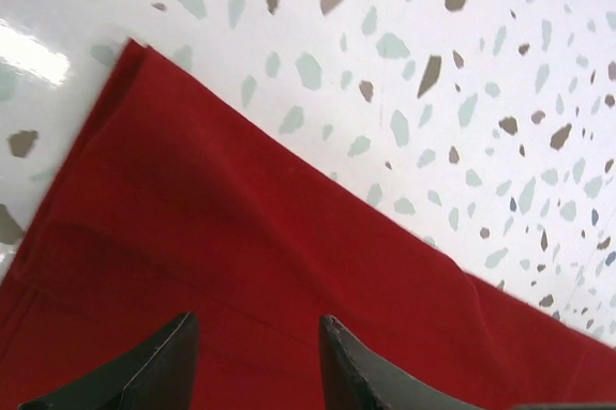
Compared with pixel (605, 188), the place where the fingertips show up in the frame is lower.
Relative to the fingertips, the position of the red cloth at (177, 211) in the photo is higher.
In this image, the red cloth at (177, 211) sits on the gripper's left.
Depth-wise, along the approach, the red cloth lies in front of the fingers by 0.06 m.
